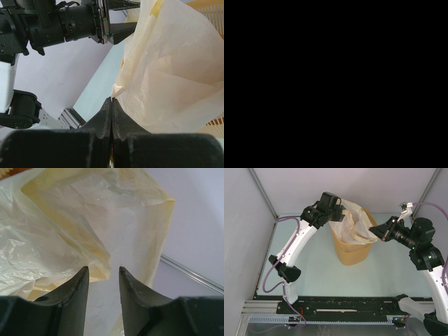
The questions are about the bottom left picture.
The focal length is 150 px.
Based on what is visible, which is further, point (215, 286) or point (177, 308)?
point (215, 286)

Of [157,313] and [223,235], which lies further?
[223,235]

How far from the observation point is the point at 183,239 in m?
0.598

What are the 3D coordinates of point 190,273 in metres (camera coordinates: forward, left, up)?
(0.766, -0.390, -0.109)

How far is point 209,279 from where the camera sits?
731 millimetres

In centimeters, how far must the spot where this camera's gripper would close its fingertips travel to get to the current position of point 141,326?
9.2

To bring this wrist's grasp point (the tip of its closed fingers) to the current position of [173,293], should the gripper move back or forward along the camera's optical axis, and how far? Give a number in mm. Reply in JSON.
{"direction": "forward", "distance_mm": 585}

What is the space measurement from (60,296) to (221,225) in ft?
1.723

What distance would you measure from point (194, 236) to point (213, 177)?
0.759ft

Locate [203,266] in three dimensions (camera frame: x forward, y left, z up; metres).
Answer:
(0.670, -0.399, -0.065)

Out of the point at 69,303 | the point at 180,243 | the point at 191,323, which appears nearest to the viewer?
the point at 191,323

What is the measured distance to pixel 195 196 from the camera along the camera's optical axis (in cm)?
43.0

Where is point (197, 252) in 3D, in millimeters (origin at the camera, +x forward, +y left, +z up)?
(616, -339, -2)

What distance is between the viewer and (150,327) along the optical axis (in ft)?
0.186

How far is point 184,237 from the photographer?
58.5 cm

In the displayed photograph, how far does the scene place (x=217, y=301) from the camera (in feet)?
0.111

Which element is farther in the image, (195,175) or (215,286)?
(215,286)

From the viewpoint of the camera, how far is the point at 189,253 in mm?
652

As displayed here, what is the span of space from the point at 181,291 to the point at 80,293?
0.748 m

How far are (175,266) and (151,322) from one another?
0.793m

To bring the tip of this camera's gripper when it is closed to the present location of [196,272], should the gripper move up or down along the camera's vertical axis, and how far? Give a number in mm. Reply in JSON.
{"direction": "down", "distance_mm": 79}

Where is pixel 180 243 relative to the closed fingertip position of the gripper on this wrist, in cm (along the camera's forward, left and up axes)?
(48.1, -28.9, 5.2)

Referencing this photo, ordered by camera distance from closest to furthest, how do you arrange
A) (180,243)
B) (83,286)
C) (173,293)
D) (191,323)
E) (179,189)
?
(191,323) < (83,286) < (179,189) < (180,243) < (173,293)

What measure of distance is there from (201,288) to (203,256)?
221 mm

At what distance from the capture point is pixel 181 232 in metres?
0.571

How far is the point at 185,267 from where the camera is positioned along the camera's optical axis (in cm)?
76.2
